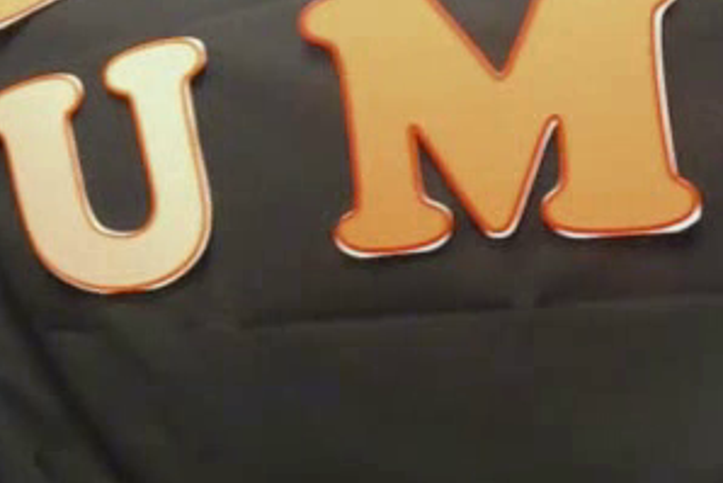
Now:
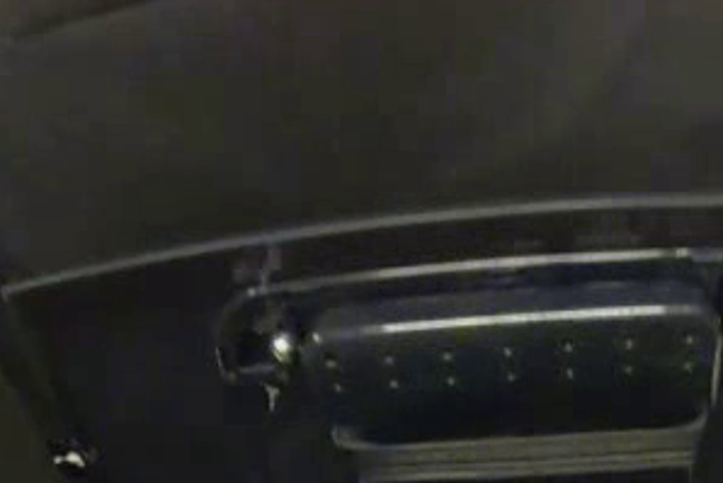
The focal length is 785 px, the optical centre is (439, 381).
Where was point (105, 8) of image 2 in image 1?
[330, 315]
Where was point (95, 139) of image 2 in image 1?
[300, 432]
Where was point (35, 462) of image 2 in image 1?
out of view
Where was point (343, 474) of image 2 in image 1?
out of view
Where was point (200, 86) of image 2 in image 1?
[413, 400]
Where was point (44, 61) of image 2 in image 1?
[258, 352]
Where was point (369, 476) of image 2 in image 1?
out of view
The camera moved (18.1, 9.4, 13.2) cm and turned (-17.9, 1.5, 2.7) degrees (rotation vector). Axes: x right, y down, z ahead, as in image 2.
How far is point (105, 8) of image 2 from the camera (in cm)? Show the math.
In image 1: (330, 315)
Lens distortion: too large to triangulate
Depth ≈ 64.5 cm
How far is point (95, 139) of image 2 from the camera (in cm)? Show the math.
In image 1: (300, 432)
Lens distortion: too large to triangulate
Depth ≈ 75.0 cm
